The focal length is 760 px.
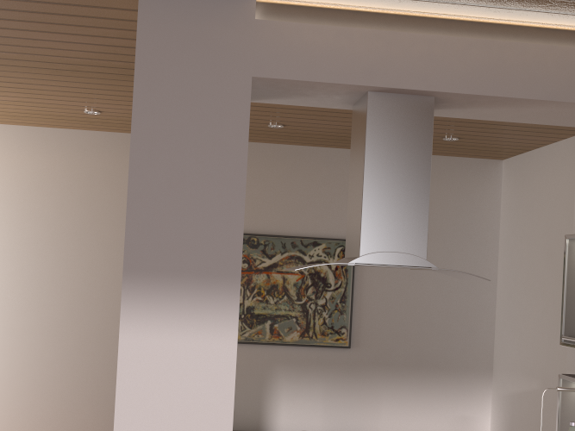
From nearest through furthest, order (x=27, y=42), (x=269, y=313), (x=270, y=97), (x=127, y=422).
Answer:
(x=127, y=422), (x=270, y=97), (x=27, y=42), (x=269, y=313)

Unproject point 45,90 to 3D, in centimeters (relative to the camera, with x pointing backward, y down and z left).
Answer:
(-425, -69, 134)

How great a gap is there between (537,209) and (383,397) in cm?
175

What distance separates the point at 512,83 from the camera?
2784 millimetres

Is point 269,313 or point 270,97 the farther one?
point 269,313

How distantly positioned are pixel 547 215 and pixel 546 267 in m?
0.35

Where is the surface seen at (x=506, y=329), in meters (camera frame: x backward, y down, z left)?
(-5.57, 0.83, -1.59)

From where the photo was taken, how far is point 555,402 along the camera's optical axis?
477cm

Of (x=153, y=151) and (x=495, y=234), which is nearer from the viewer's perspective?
(x=153, y=151)

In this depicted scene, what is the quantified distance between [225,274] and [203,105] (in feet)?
1.91

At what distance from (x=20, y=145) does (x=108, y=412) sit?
1997 mm

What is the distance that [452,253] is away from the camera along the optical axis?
18.9 ft

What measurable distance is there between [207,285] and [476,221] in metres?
3.64

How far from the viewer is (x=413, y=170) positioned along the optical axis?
2.79 meters

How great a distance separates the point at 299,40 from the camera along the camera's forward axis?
2.69 m

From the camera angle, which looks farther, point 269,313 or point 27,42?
point 269,313

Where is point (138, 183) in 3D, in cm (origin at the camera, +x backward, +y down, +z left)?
(-258, -11, 51)

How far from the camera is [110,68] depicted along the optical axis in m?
3.71

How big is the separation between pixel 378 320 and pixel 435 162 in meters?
1.26

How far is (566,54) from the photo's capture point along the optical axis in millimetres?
2818

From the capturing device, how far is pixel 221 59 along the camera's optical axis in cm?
265

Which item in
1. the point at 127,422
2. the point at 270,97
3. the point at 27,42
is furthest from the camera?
the point at 27,42

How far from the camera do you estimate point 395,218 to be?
9.09 feet
